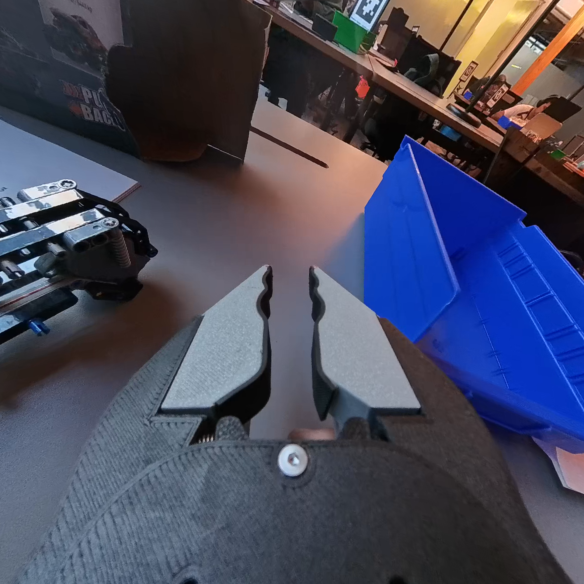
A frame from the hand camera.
Query: Point [360, 182] or point [142, 32]: which one is nearer the camera? Reply in plain English.
Result: Point [142, 32] is the nearer one.
Query: Point [379, 361] or point [405, 318]: which one is nearer the camera? Reply in plain English.
Result: Point [379, 361] is the nearer one.
Query: Point [434, 5] or point [503, 184]: which one is nearer the camera? Reply in plain English.
Result: Point [503, 184] is the nearer one.
Query: Distance of point [79, 192] from the lens? Roughly is fine. Reply in plain English.
Result: About 0.12 meters from the camera.
